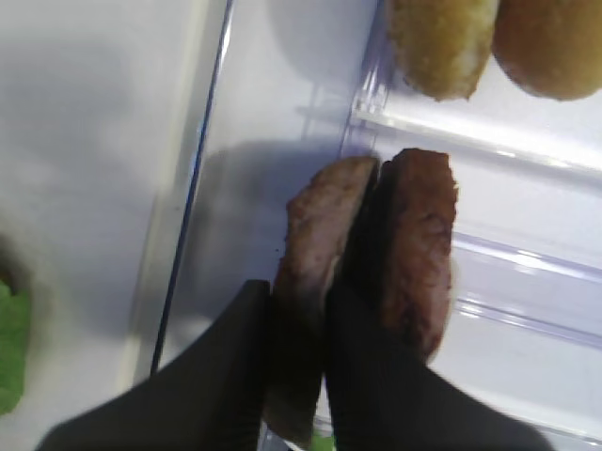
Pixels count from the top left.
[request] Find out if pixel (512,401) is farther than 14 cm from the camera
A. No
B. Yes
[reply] B
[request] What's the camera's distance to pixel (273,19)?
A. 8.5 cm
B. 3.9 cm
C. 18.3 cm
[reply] C
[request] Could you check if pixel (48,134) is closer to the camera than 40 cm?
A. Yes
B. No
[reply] A
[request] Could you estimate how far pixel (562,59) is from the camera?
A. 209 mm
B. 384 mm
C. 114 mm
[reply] C
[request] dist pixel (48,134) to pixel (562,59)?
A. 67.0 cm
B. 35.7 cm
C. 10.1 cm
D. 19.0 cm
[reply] D
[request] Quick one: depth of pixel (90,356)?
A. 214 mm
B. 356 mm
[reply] A
